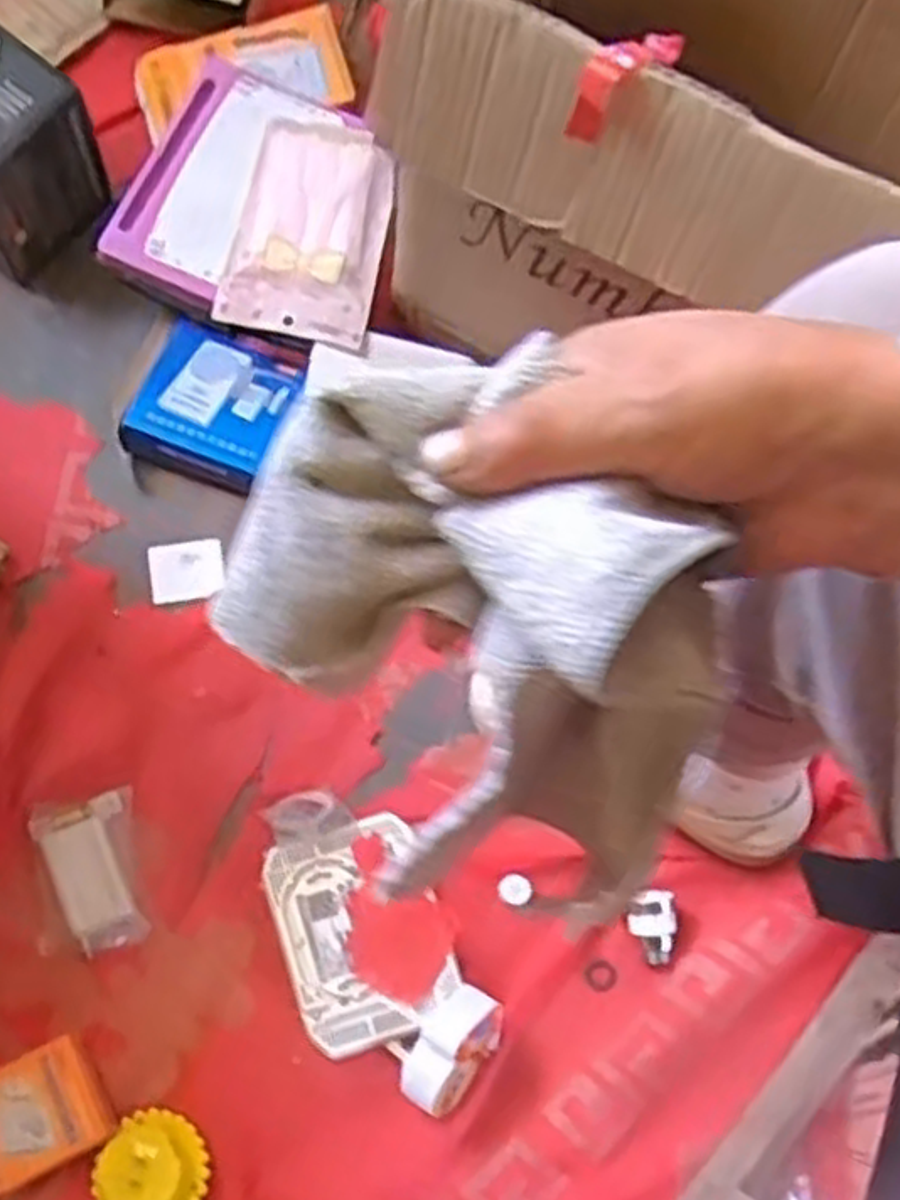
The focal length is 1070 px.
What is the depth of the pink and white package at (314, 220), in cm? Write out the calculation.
Opposite edges: (343, 121), (297, 339)
Actual size ≈ 16.6 cm
Apparent size = √((343 − 297)² + (339 − 121)²) = 223 px
Distance from the camera = focal length × actual size / apparent size = 1070 × 16.6 / 223 = 79.7 cm
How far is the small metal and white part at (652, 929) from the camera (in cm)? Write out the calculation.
Opposite edges: (653, 889), (654, 968)
Actual size ≈ 5.2 cm
Apparent size = √((654 − 653)² + (968 − 889)²) = 79 px
Distance from the camera = focal length × actual size / apparent size = 1070 × 5.2 / 79 = 70.4 cm
